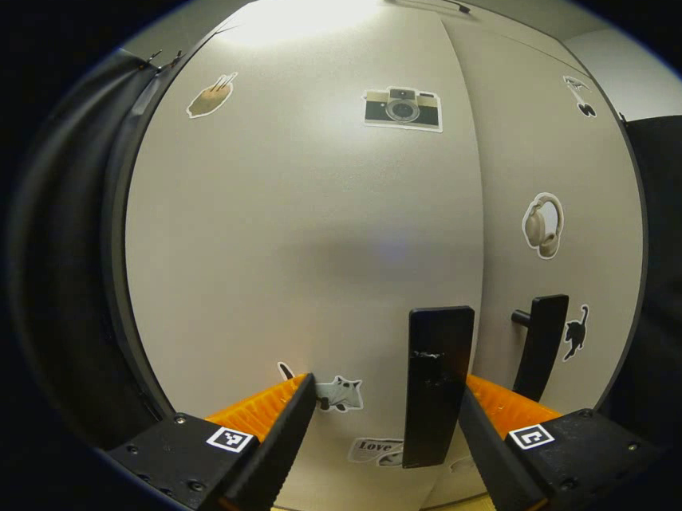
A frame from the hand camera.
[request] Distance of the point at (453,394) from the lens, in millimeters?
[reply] 106 millimeters
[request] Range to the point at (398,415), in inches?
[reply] 6.2 inches
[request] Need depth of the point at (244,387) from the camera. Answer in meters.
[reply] 0.168 meters
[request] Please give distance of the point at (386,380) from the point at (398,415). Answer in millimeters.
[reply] 40 millimeters
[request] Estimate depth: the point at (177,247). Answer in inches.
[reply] 6.7 inches
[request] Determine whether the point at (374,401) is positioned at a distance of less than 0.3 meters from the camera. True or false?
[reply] True
